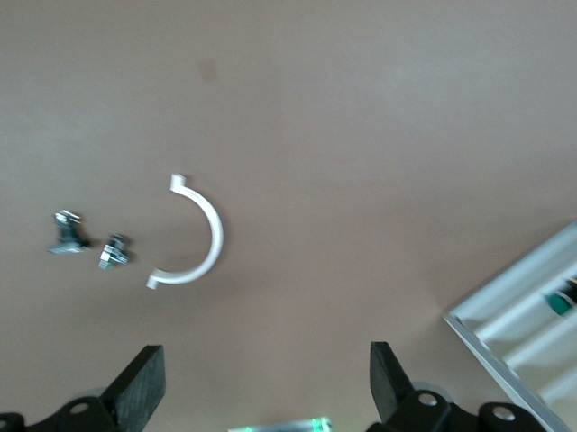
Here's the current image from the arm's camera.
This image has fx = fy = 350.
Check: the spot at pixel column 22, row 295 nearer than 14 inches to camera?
no
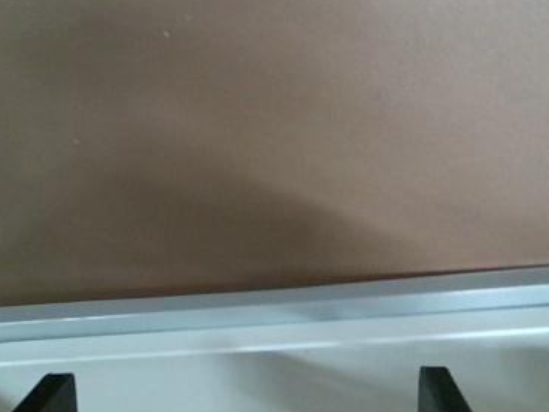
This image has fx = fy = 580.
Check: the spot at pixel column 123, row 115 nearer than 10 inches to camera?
yes
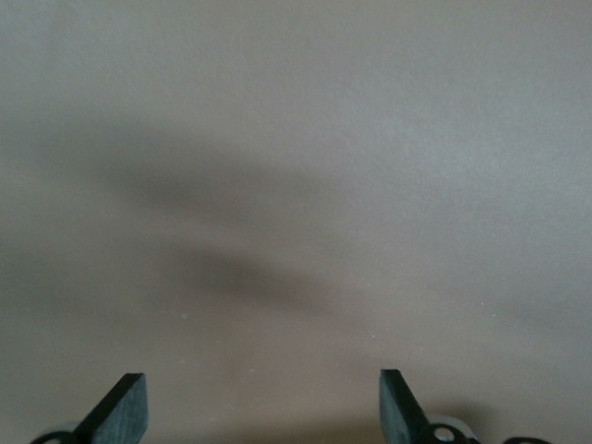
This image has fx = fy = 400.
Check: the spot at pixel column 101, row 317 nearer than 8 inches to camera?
no
